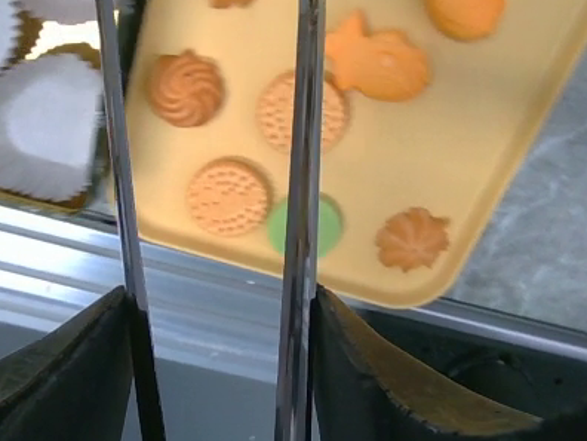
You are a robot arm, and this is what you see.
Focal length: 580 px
If the image were flipped top to bottom before planning, on which side, right or left, would the yellow tray at pixel (446, 150) appear?
Right

Would the orange cookie at pixel (414, 236) have to shift left in the image to move horizontally toward the golden round cookie at pixel (229, 195)?
Yes

Suppose the image is rotated so its left edge becomes the top edge. Would the orange cookie at pixel (414, 236) be above or below the golden round cookie at pixel (229, 195)?
Below

